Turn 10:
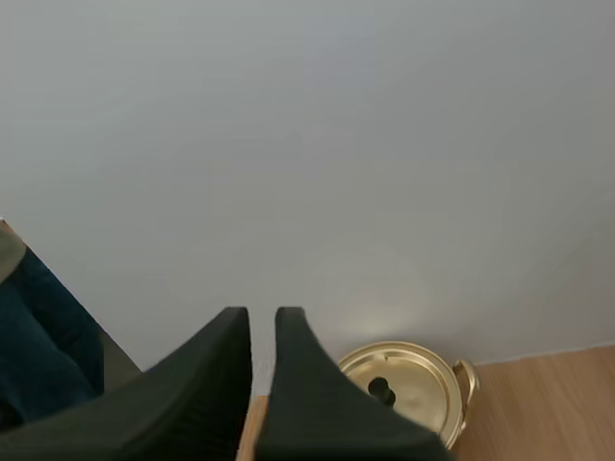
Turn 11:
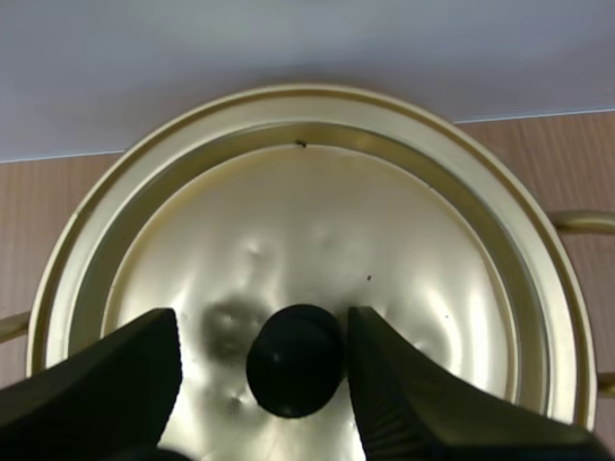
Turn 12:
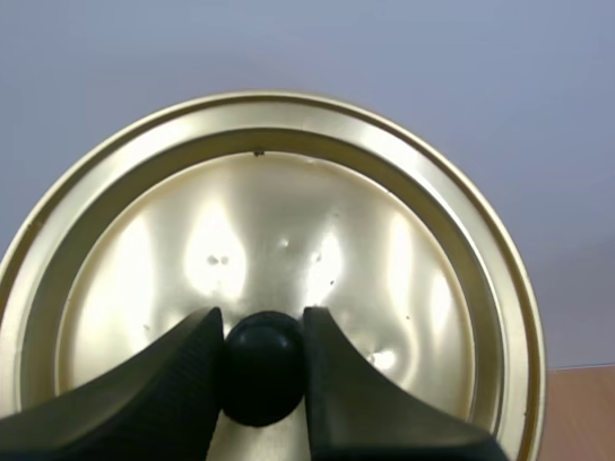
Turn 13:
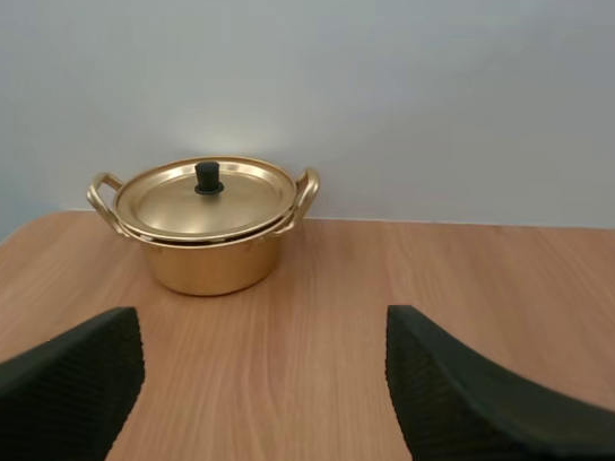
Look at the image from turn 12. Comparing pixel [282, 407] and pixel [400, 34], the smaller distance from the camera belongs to pixel [282, 407].
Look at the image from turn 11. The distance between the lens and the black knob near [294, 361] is 11.4 cm.
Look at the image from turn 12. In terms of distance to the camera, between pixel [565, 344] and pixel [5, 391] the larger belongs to pixel [565, 344].
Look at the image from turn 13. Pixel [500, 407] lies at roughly 6.5 cm from the camera.
